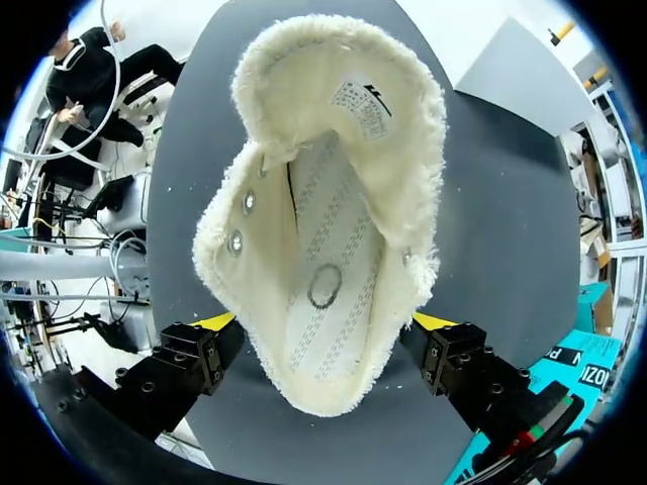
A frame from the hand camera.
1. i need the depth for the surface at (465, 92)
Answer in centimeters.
About 17.6 cm from the camera.
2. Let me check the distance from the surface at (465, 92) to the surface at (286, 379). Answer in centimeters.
Around 34.9 cm, point to point.
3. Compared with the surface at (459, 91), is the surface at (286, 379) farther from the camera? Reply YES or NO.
NO
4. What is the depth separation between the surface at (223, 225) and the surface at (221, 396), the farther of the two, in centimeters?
Roughly 8.8 cm.
